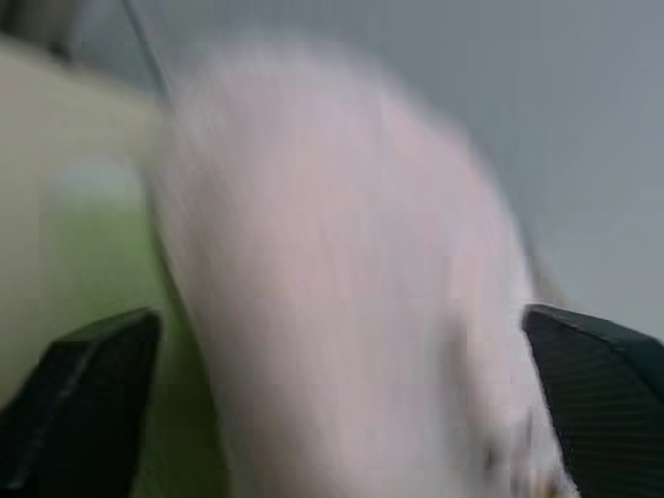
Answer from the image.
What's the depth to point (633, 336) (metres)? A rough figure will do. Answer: 0.08 metres
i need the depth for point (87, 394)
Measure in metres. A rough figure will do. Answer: 0.07 metres
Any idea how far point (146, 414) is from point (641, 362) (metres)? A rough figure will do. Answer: 0.08 metres
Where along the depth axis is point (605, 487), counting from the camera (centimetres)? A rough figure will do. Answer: 8 centimetres
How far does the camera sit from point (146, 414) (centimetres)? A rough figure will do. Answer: 9 centimetres
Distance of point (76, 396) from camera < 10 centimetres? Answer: Yes
